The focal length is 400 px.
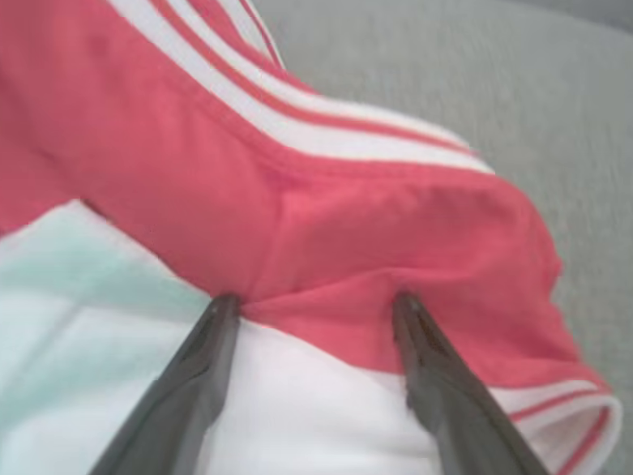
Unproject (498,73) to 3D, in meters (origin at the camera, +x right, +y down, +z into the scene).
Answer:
(0.088, -0.079, 0.198)

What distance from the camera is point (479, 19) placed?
0.739 feet

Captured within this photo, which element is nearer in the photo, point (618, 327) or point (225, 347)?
point (225, 347)

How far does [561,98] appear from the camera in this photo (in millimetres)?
194

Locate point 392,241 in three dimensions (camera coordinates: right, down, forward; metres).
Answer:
(0.020, 0.001, 0.104)

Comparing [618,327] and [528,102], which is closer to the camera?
[618,327]

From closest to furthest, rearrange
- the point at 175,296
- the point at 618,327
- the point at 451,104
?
the point at 175,296, the point at 618,327, the point at 451,104

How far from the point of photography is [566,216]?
6.09 inches

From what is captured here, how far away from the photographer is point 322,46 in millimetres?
191

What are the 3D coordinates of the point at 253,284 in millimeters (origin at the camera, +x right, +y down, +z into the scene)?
(-16, 12, 103)

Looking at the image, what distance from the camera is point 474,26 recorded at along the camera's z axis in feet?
0.721

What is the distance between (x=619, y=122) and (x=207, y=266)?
20.4 centimetres

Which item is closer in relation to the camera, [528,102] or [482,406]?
[482,406]

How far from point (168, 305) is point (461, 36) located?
0.201 m

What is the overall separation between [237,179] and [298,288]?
3.3cm

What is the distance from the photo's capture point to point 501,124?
6.99 inches

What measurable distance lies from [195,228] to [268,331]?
32 mm

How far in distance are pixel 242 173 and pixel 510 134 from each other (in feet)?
0.416

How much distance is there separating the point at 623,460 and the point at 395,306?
0.091 metres

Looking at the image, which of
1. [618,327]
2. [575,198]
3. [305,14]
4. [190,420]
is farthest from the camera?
[305,14]

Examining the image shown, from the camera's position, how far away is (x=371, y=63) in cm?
18.9

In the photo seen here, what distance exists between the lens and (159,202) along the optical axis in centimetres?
9.9

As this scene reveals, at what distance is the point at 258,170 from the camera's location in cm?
11.0
